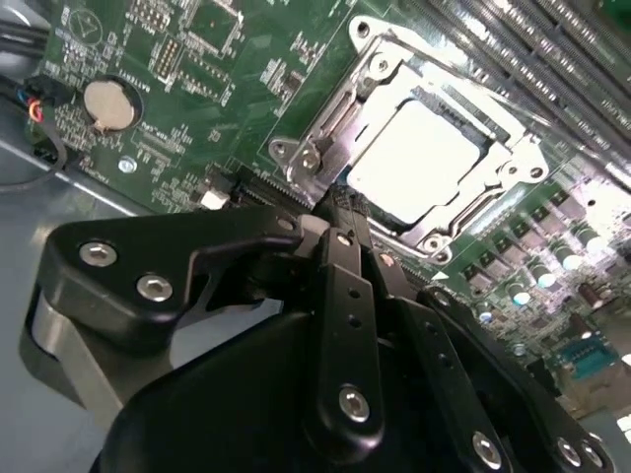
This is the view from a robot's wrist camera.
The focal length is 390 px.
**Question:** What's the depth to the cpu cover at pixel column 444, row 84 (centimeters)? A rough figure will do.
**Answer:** Somewhere near 15 centimeters.

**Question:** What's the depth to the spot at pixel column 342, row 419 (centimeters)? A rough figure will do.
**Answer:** Somewhere near 6 centimeters.

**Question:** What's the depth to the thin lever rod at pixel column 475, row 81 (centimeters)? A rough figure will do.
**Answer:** Somewhere near 14 centimeters.

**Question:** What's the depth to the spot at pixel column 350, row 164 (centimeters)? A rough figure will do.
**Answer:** Somewhere near 16 centimeters.

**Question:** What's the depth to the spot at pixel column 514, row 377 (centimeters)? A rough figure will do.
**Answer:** Somewhere near 9 centimeters.

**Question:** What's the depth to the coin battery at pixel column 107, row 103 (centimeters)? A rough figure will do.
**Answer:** Somewhere near 15 centimeters.

